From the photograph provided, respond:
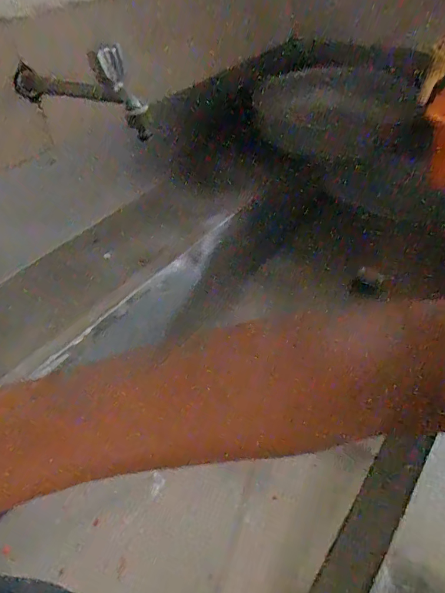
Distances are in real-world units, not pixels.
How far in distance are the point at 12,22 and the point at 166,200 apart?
0.319m

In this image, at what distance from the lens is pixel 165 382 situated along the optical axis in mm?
733

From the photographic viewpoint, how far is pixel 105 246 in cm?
74.3

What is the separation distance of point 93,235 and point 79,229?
0.027 meters

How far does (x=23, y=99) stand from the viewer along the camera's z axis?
60.1 cm

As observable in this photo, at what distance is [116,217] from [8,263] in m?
0.236

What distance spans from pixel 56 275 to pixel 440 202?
2.492 ft

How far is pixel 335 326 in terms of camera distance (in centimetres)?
81.5

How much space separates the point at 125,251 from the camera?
0.751m

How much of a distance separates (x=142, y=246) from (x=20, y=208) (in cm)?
22.3

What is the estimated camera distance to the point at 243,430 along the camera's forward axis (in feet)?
2.363

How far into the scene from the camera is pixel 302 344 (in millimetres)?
794

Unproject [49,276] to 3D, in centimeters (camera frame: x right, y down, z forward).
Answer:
(-34.0, -4.0, 77.3)

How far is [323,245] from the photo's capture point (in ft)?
2.198

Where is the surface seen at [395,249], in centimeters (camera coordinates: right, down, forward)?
(36.2, -9.8, 82.6)

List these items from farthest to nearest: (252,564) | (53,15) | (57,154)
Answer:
(57,154), (252,564), (53,15)

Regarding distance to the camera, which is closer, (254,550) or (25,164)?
(254,550)

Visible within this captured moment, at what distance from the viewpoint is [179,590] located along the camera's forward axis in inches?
21.81

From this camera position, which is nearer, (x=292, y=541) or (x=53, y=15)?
(x=53, y=15)

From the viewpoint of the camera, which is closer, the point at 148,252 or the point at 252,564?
the point at 252,564

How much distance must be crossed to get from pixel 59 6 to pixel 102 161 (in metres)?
0.198

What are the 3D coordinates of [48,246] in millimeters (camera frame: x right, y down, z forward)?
(-329, -94, 744)

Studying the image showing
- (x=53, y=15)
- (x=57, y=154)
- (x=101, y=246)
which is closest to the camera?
(x=53, y=15)
